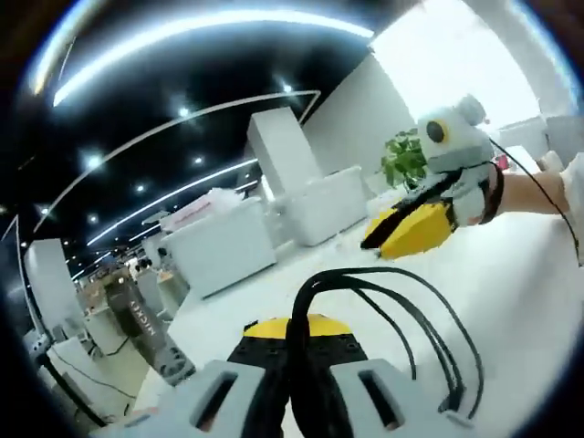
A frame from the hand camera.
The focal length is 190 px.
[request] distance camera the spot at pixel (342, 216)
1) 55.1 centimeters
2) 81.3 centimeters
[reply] 2
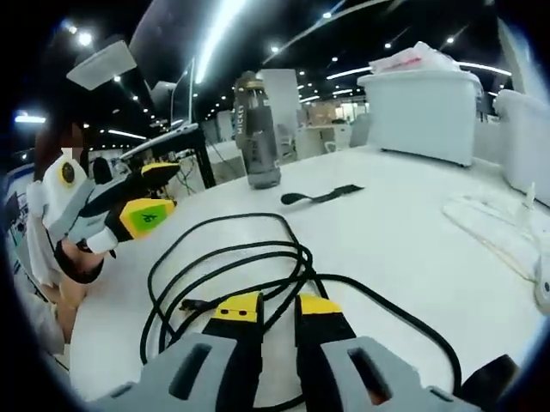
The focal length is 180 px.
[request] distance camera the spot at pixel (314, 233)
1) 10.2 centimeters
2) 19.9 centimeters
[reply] 2
